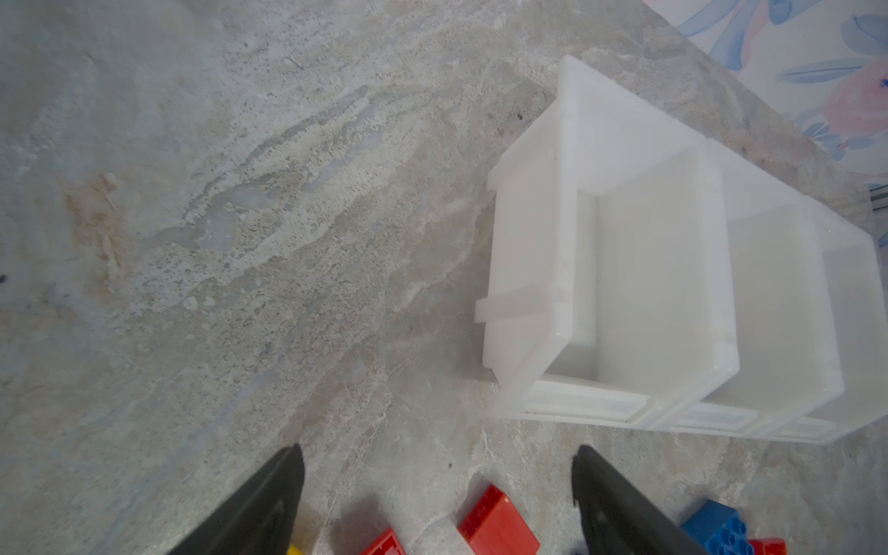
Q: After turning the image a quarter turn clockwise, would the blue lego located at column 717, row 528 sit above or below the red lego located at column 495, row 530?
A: below
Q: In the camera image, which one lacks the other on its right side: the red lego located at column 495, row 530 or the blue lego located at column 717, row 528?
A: the blue lego
